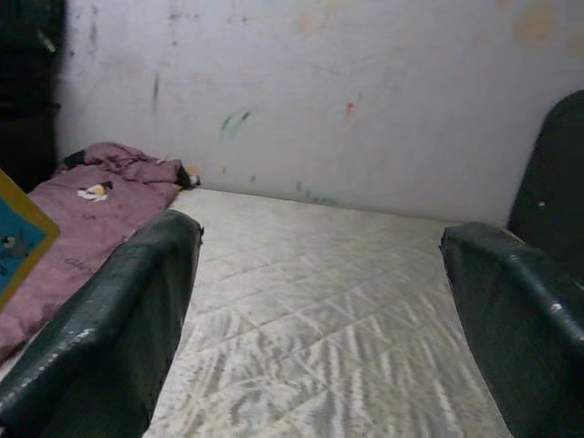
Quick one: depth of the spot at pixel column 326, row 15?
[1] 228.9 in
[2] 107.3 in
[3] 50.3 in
[3]
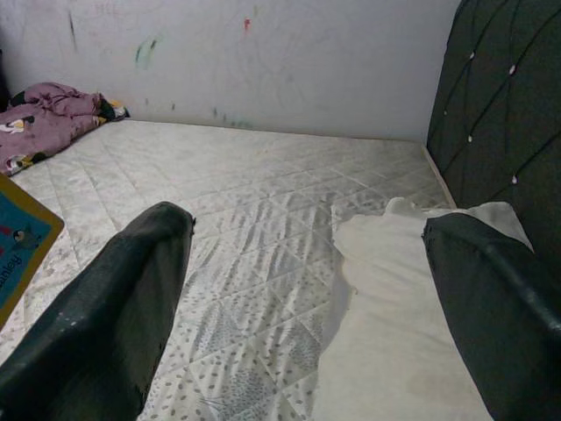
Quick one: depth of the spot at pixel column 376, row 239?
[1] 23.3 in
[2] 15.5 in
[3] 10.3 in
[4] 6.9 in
[1]
